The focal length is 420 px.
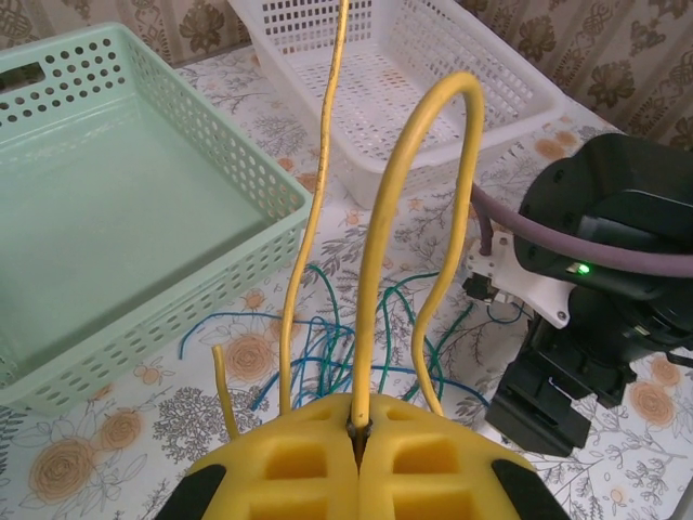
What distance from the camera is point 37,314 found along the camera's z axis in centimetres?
34.8

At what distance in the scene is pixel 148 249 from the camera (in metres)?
0.396

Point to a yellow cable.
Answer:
(375, 271)

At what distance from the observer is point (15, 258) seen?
374 millimetres

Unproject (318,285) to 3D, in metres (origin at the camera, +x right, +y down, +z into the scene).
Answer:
(-0.030, 0.023, 0.401)

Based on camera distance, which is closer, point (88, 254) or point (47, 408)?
point (47, 408)

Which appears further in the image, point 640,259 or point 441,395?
point 441,395

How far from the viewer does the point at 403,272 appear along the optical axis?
16.58 inches

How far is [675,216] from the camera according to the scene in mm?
166

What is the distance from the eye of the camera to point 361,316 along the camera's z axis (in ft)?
0.250

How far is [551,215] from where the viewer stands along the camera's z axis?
0.650ft

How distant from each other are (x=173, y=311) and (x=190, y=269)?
3.30 inches

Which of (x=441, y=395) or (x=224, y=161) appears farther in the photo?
(x=224, y=161)

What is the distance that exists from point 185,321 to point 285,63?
10.36 inches

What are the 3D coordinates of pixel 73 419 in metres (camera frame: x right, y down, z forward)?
(-0.207, 0.119, 0.311)

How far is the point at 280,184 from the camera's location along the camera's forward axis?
0.369m

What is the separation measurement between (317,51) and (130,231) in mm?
369

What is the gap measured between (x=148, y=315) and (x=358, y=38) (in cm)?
51.7
